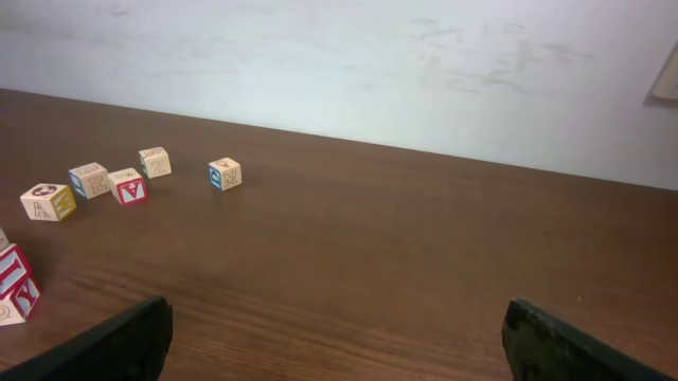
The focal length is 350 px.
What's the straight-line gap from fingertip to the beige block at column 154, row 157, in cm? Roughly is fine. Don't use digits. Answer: forty-four centimetres
